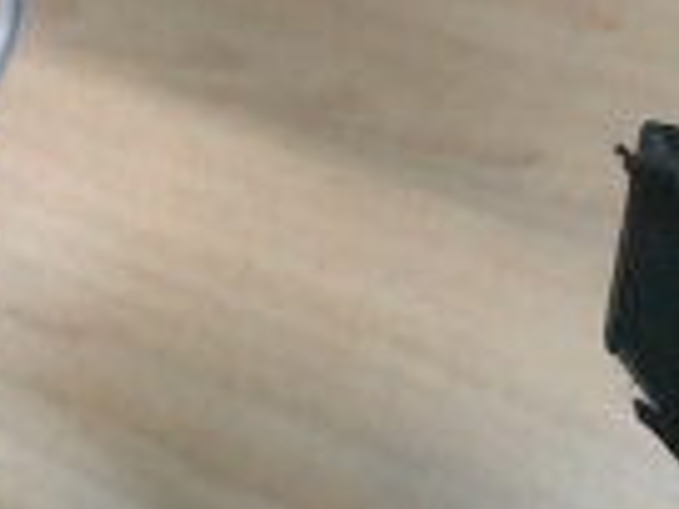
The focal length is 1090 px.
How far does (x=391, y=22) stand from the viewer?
0.314 m

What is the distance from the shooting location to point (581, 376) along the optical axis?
10.29 inches

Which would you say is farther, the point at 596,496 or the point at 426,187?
the point at 426,187

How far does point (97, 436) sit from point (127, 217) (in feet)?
0.187

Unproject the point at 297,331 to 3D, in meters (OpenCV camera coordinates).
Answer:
(-0.011, 0.018, 0.256)

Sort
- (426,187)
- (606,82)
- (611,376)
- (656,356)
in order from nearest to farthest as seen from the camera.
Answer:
(656,356)
(611,376)
(426,187)
(606,82)

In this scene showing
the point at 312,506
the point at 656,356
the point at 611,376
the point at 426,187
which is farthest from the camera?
the point at 426,187

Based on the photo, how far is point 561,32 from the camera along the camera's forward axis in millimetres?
320

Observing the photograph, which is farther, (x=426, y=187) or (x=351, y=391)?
(x=426, y=187)

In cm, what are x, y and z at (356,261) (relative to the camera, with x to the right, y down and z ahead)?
(0.3, 0.1, 26.9)

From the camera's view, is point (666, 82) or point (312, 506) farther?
point (666, 82)

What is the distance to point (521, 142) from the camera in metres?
0.296

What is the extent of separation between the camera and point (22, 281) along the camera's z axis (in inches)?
9.90

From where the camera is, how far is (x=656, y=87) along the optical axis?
31.4 centimetres

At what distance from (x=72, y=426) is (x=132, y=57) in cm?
10.8

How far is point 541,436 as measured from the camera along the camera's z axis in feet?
0.826

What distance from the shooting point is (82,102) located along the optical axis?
28.2 centimetres

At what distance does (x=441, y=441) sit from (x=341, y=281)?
4.4 cm

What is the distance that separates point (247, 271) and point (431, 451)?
5.9cm

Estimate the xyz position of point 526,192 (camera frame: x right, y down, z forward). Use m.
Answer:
(0.047, -0.017, 0.287)

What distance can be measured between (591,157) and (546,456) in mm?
86

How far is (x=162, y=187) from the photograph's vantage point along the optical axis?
272 millimetres

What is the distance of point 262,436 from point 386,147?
0.288ft
